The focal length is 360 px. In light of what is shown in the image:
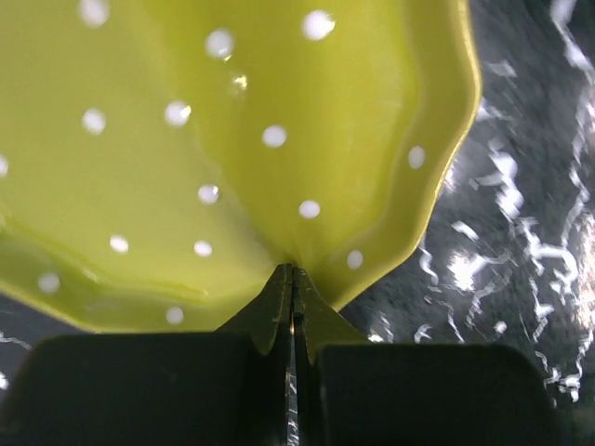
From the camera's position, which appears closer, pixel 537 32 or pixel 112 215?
pixel 537 32

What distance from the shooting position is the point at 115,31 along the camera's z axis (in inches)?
4.21

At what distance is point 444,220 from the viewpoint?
5.71 inches

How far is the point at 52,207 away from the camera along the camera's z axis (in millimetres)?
141

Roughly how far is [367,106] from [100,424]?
0.366 ft

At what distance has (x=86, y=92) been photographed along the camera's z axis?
117 millimetres

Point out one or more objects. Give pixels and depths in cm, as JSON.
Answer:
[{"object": "yellow-green plate", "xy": [186, 139], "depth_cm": 12.6}]

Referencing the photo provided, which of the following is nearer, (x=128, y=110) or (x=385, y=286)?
(x=128, y=110)

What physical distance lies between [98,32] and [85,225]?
0.074 meters

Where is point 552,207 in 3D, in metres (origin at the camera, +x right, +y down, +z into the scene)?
(0.099, -0.007, 0.140)

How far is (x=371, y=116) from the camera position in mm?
120

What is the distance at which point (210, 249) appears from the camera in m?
0.150

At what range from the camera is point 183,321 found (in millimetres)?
159

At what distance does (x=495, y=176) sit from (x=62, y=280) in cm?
17.7

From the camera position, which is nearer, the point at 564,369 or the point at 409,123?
the point at 409,123

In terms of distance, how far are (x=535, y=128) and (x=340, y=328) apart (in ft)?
0.323

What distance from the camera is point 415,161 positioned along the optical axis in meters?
0.123

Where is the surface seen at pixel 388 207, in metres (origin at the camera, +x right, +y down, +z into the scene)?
(0.033, -0.007, 0.134)
